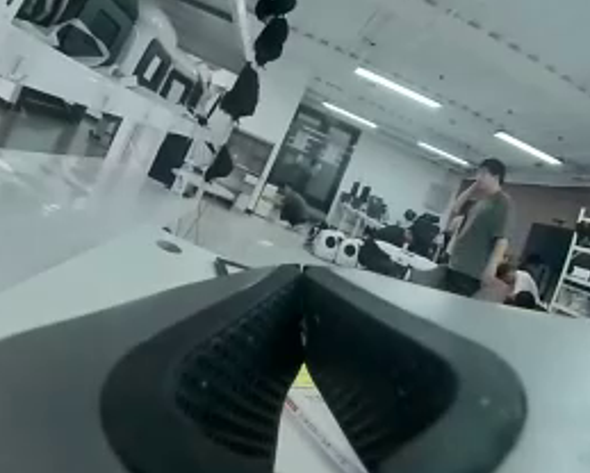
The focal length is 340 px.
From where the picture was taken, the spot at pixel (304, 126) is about 16.2 feet away.
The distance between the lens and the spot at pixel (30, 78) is 0.9 feet.
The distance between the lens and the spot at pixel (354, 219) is 17.7 feet.
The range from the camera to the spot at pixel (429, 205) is 17.1 feet.
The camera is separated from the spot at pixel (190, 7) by 3.4 feet.
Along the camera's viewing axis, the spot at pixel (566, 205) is 14.7 feet out.
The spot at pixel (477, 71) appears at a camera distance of 11.0 feet.
